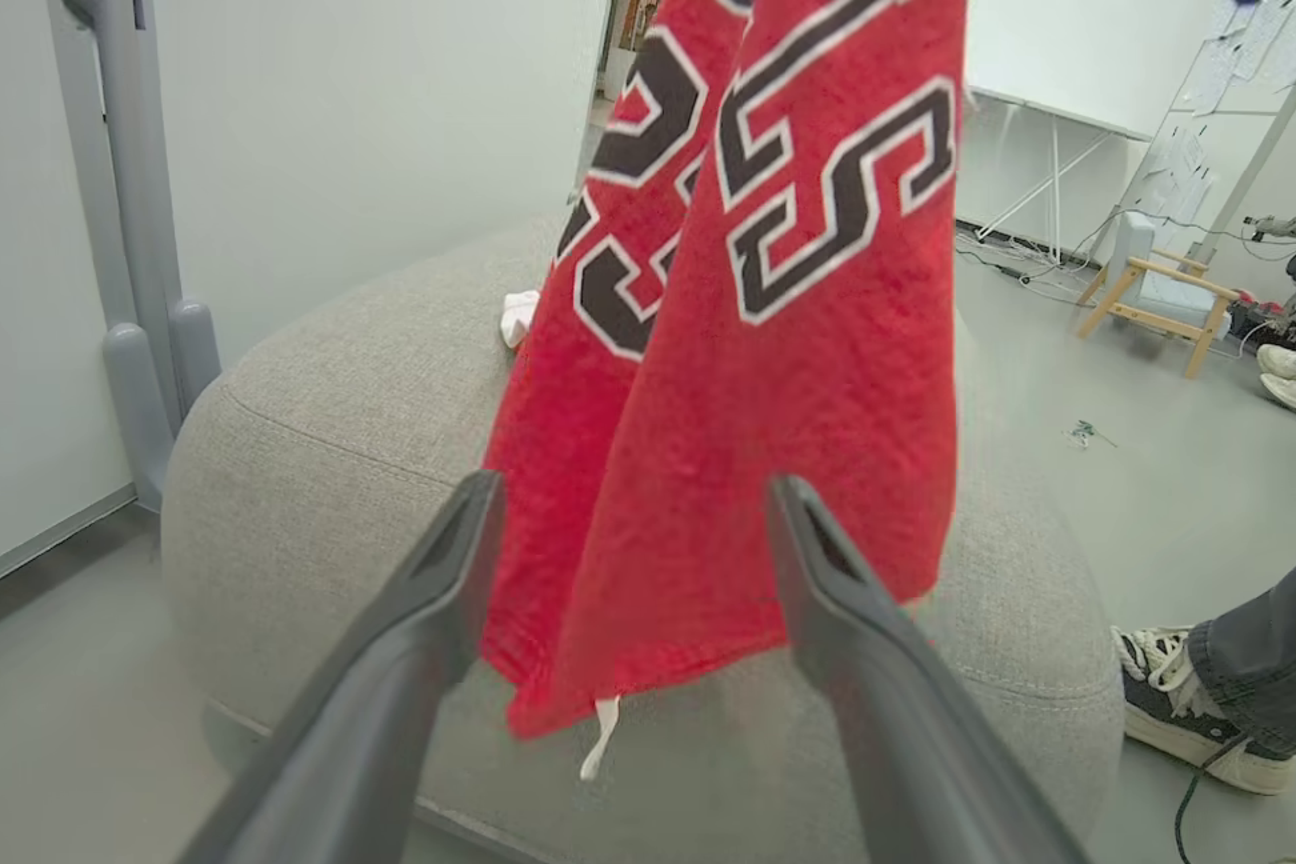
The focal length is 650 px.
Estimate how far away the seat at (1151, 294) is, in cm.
208.1
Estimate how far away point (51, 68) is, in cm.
42.2
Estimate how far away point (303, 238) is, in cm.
70.2
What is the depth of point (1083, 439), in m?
1.538
